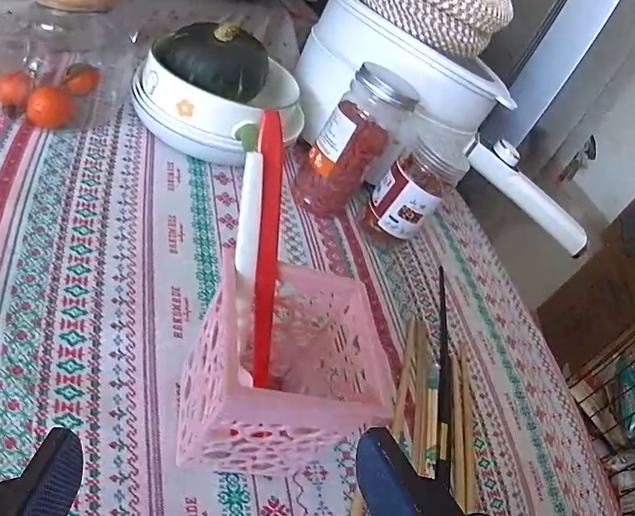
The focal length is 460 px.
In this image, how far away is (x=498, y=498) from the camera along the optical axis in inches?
12.42

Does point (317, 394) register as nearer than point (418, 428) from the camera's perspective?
Yes

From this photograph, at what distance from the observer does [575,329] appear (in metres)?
1.143

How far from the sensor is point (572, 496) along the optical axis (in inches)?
14.17

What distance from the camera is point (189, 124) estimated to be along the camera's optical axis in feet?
1.221

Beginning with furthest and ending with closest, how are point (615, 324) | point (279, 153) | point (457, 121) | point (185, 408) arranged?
point (615, 324), point (457, 121), point (185, 408), point (279, 153)

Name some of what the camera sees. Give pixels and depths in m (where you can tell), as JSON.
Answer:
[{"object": "wire rack", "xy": [631, 394]}, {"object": "patterned tablecloth", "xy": [102, 335], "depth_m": 0.251}, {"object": "white spoon", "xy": [249, 215], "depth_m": 0.197}, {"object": "pink perforated basket", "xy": [286, 394]}, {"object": "red spoon", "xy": [267, 253], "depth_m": 0.209}]

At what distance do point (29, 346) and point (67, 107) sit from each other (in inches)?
9.33

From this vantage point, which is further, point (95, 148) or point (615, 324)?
point (615, 324)

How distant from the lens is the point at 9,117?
33.4 centimetres

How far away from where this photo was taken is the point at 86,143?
0.357 meters

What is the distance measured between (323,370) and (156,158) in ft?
0.845

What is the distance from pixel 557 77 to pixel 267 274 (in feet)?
1.994

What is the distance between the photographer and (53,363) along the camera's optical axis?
22.5 cm

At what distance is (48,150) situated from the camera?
0.330m

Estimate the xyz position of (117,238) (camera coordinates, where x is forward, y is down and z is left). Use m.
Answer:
(0.307, -0.017, 0.142)

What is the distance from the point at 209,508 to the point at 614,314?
1.160 metres

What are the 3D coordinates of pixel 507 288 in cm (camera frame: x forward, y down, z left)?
(54.9, 3.2, -24.5)
